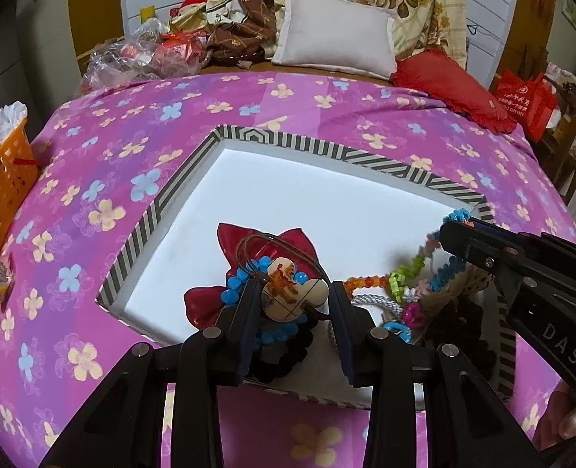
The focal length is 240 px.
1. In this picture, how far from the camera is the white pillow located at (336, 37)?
Close to 0.554 m.
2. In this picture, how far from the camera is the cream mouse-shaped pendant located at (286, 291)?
Close to 0.123 m.
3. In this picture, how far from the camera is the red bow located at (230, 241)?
Close to 0.175 m.
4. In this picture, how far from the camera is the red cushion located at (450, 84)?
Close to 0.467 m.
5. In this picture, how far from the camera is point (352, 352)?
Close to 0.072 m.
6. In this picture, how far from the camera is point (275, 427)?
Close to 0.124 m.
